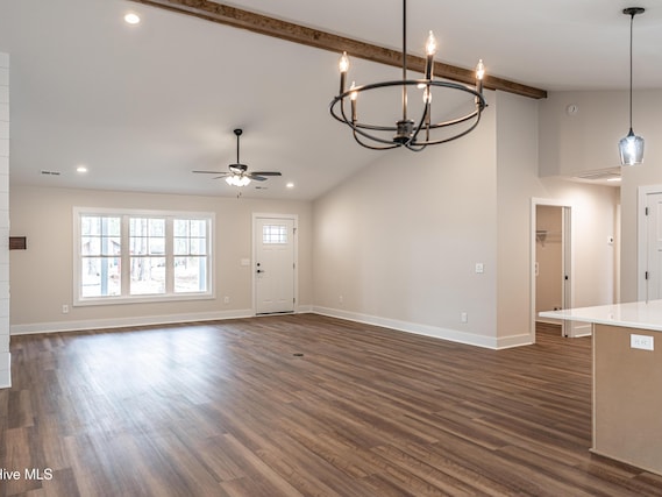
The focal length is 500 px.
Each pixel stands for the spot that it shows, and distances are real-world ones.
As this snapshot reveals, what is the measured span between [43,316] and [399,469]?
23.7ft

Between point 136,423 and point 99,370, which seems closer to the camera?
point 136,423

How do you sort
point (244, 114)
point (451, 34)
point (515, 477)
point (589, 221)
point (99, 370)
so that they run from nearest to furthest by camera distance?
point (515, 477) → point (451, 34) → point (99, 370) → point (244, 114) → point (589, 221)

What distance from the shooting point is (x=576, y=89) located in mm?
6482

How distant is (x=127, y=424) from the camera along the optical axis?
3783 millimetres

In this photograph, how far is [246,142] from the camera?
7463mm

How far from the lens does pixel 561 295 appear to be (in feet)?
26.2

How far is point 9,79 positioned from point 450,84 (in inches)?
192

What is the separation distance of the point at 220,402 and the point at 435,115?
16.9 ft

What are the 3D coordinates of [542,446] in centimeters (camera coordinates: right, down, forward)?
(143, 133, 339)

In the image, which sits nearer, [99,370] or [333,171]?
[99,370]

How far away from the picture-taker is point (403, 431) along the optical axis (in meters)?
3.66

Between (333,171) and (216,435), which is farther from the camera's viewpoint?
(333,171)

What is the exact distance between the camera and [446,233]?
7.38 m

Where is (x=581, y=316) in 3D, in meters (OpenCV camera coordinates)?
(1.64, 0.44, 3.30)

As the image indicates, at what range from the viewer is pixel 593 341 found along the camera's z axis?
11.0 feet

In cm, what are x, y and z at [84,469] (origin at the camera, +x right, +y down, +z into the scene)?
(-150, 134, 298)

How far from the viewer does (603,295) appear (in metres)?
8.13

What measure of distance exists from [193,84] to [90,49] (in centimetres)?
117

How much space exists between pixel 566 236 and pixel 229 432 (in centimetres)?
612

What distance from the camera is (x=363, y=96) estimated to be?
259 inches

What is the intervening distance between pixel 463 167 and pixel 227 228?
4861 mm

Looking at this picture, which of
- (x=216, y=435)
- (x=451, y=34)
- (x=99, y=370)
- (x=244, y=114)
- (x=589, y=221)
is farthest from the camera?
(x=589, y=221)
